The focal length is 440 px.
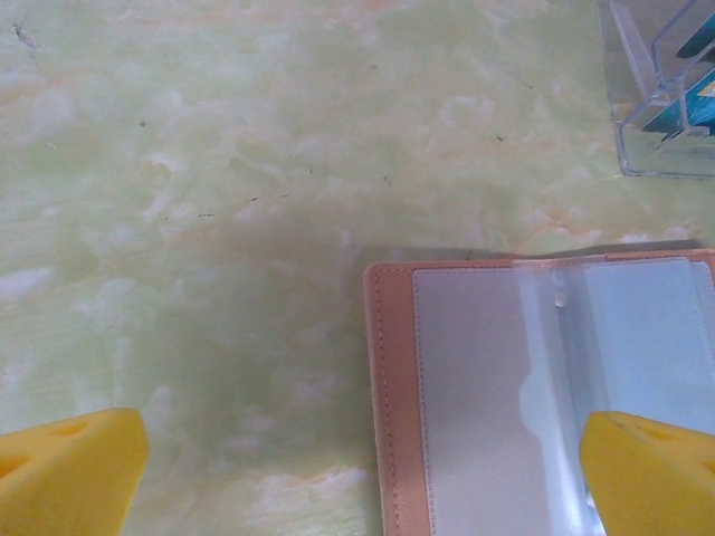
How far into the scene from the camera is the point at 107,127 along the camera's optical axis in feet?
0.500

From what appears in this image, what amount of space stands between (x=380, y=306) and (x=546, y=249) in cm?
7.7

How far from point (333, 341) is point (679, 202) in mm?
165

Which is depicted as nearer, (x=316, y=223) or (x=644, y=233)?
(x=316, y=223)

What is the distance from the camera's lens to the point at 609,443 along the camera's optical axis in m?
0.082

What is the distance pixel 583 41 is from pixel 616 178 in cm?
6.6

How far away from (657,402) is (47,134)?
0.239m

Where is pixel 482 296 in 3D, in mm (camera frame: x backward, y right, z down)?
(-157, 45, 10)

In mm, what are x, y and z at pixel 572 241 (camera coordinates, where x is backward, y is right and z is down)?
(-179, 88, -11)

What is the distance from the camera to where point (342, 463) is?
0.147m

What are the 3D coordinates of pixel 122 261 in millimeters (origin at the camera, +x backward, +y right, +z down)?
(-145, -78, -2)

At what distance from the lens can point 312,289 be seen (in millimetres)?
155

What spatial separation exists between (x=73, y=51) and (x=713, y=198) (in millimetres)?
269

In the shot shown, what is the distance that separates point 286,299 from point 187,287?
0.110 ft

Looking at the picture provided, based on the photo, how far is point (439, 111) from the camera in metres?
0.178

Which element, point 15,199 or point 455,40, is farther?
point 455,40

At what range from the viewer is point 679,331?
0.169m

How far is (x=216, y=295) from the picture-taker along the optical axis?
0.149m

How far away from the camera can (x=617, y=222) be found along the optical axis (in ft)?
0.604

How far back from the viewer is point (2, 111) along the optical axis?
0.147 meters

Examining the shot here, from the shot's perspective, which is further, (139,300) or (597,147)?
(597,147)
